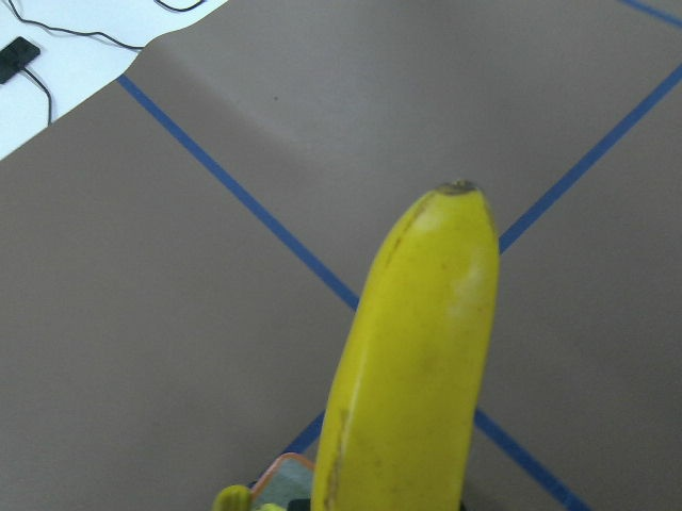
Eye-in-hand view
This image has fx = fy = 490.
Question: What's the camera's distance to the surface at x=503, y=252?
Answer: 358mm

Question: Checking: how far is the surface at x=131, y=356 from my camera right now?
Answer: 390mm

Question: From the camera's point of view, is the surface at x=330, y=227 more than 1000mm away?
Answer: no

